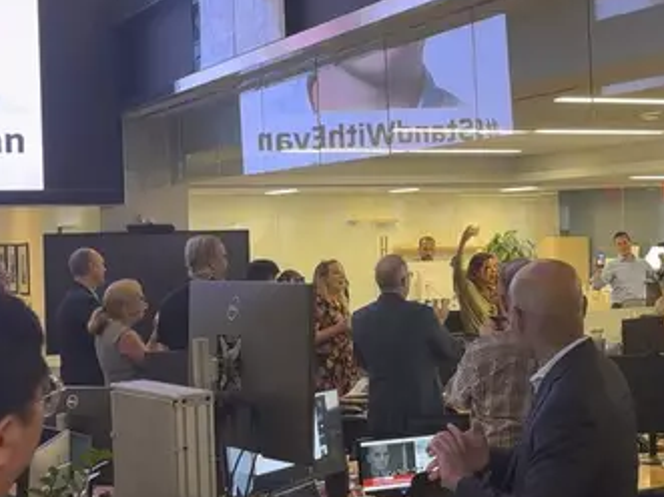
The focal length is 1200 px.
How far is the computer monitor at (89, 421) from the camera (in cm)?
409.0
